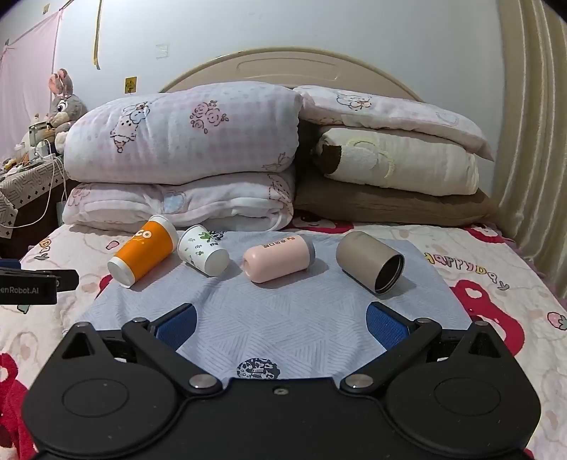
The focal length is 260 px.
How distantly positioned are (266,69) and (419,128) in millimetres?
655

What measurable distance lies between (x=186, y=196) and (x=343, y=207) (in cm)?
40.1

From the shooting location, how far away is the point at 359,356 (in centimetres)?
30.5

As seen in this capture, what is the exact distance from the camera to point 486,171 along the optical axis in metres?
1.02

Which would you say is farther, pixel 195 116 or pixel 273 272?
pixel 195 116

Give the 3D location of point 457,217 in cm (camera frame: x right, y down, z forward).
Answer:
(53.3, -8.4, 67.0)

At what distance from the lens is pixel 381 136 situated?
0.62 metres

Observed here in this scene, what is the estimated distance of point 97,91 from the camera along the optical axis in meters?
1.00

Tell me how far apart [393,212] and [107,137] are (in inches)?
30.56

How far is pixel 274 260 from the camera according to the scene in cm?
42.4

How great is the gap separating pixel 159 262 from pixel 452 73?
137.6 centimetres

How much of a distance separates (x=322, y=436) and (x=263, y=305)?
14.16 inches

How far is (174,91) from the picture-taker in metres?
0.94

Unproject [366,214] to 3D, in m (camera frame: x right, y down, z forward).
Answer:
(0.233, -0.084, 0.693)

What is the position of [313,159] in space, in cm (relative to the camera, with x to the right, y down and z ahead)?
(8.6, -23.8, 70.2)

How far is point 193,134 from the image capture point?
1.653 ft

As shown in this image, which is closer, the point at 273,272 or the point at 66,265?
the point at 273,272

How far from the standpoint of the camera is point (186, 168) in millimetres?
553

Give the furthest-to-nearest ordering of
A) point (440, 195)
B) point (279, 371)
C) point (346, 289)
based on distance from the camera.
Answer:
point (440, 195), point (346, 289), point (279, 371)

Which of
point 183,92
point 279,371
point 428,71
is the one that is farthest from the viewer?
point 428,71

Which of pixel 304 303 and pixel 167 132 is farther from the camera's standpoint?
pixel 167 132

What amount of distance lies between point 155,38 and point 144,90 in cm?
28.5

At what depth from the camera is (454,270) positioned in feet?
1.70
